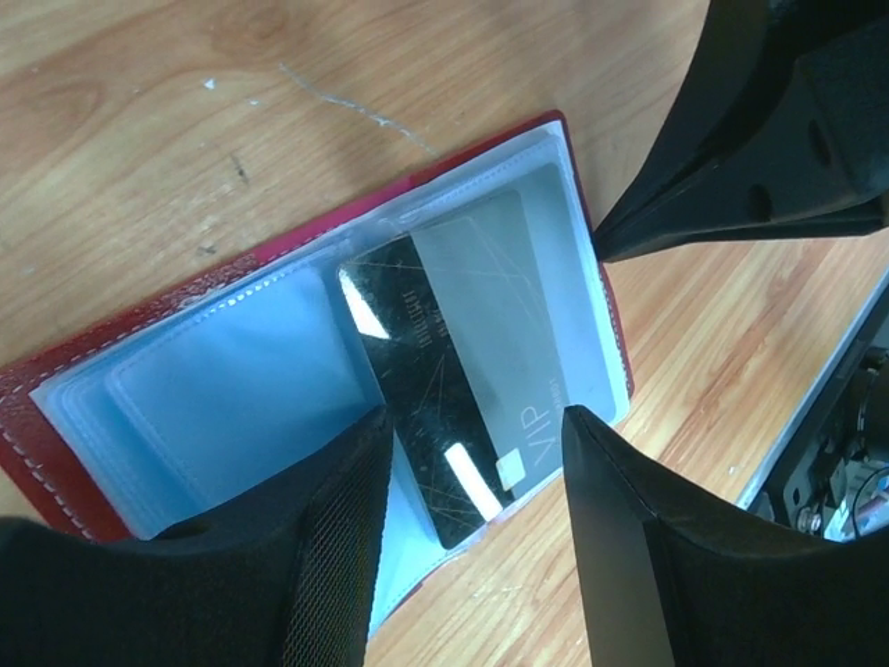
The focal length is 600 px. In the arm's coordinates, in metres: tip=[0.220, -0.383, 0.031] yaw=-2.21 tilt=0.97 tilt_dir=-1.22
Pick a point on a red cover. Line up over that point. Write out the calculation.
Red cover: at (9, 424)
Where the gripper would land: (453, 406)
Gap right in the picture ≈ -0.092 m
Gap up in the picture ≈ 0.006 m (measured in the arm's xy plane; from this camera angle, the point appears below the landing spot)
Picture right, in the arm's axes = (cos(yaw), sin(yaw)) = (cos(-2.21), sin(-2.21)) = (-0.597, -0.803)
Picture up, in the arm's axes = (-sin(yaw), cos(yaw)) = (0.803, -0.597)
Move = gap right * picture right + gap up * picture up = -0.092 * (-0.597, -0.803) + 0.006 * (0.803, -0.597) = (0.060, 0.070) m
New position = tip + move = (0.220, -0.383) + (0.060, 0.070) = (0.280, -0.313) m
Length of the move = sqrt(0.060^2 + 0.070^2) = 0.092 m
Lined up before the move (within 0.02 m)? 0.092 >= 0.02, so no
